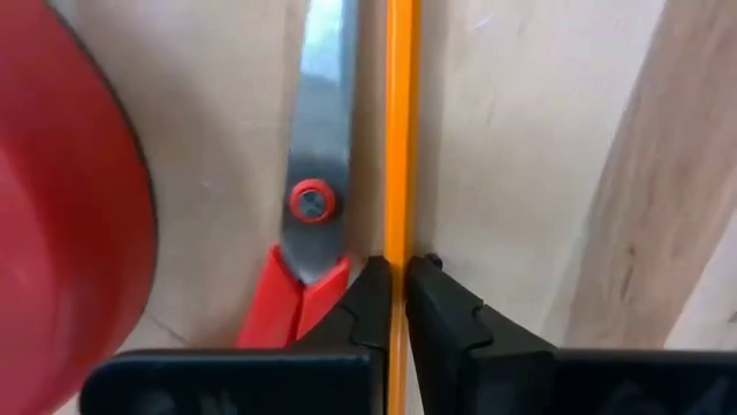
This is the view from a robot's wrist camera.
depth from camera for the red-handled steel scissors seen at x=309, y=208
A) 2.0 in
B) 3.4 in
B)
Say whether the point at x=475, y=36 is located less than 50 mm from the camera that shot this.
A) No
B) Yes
A)
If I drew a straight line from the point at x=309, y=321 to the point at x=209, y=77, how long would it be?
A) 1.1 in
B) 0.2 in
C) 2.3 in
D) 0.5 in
C)
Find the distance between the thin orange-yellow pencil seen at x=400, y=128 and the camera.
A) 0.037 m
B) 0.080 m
B)
